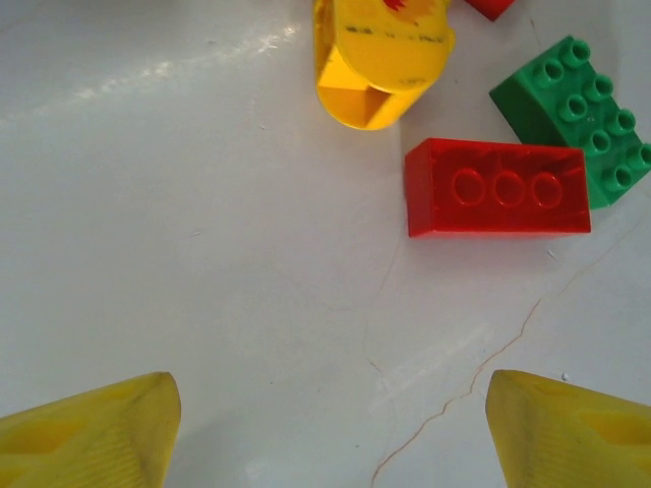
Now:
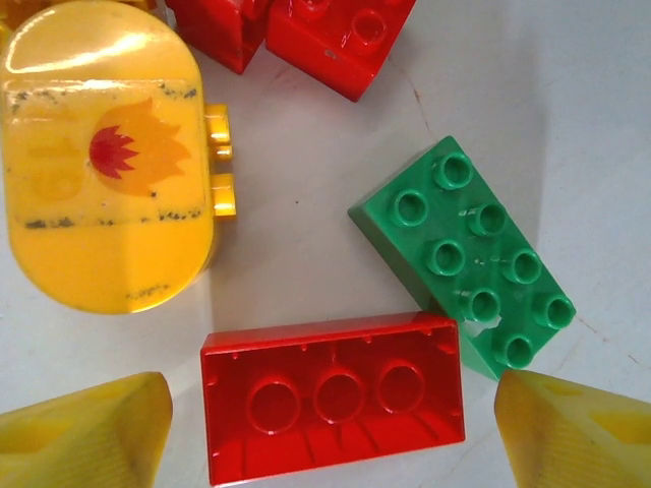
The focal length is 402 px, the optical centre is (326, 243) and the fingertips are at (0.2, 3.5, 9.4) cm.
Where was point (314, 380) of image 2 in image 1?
[493, 176]
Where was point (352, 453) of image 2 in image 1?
[518, 228]
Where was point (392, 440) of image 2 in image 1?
[542, 225]
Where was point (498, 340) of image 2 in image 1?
[607, 171]
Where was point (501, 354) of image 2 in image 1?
[611, 179]
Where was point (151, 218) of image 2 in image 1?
[415, 37]
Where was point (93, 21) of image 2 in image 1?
out of view
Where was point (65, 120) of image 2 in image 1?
out of view
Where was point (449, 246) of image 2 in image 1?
[575, 100]
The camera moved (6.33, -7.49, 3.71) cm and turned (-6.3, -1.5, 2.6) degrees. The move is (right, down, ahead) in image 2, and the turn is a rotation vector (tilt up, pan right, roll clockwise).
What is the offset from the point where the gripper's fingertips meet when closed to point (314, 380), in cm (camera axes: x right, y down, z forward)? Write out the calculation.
Same point in image 1: (493, 176)
Lens distortion: small
Corrected for the turn = (493, 176) rotated by (6.3, 1.5, -2.6) degrees = (506, 120)
Parallax in y = 120 − 380 = -260 px
Pixels from centre = 120 − 243 = -123 px
Depth = (focal length × move down − pixels from centre × move ahead) ÷ parallax = (402 × (-7.49) − (-123) × 3.71) ÷ (-260) = (-3010.98 − (-456.33)) ÷ (-260) = -2554.65 ÷ (-260) = 9.8 cm
Right of the camera = (x − centre x) × depth ÷ focal length = (314 − 326) × 9.8 ÷ 402 = -0.3 cm
Down from the camera = (y − centre y) × depth ÷ focal length = (380 − 243) × 9.8 ÷ 402 = 3.3 cm
Offset = (right, down, depth) − fingertips = (-0.3, 3.3, 9.8) − (0.2, 3.5, 9.4) = (-0.5, -0.2, 0.4) cm
Would the fingertips close on that exact spot? yes
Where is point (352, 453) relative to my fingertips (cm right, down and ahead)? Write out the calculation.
Same point in image 1: (518, 228)
Lens distortion: small
Corrected for the turn = (518, 228) rotated by (6.3, 1.5, -2.6) degrees = (531, 174)
Parallax in y = 174 − 453 = -279 px
Pixels from centre = 174 − 243 = -69 px
Depth = (focal length × move down − pixels from centre × move ahead) ÷ parallax = (402 × (-7.49) − (-69) × 3.71) ÷ (-279) = (-3010.98 − (-255.99)) ÷ (-279) = -2754.99 ÷ (-279) = 9.9 cm
Right of the camera = (x − centre x) × depth ÷ focal length = (352 − 326) × 9.9 ÷ 402 = 0.6 cm
Down from the camera = (y − centre y) × depth ÷ focal length = (453 − 243) × 9.9 ÷ 402 = 5.2 cm
Offset = (right, down, depth) − fingertips = (0.6, 5.2, 9.9) − (0.2, 3.5, 9.4) = (0.4, 1.7, 0.5) cm
Would the fingertips close on that exact spot? maybe
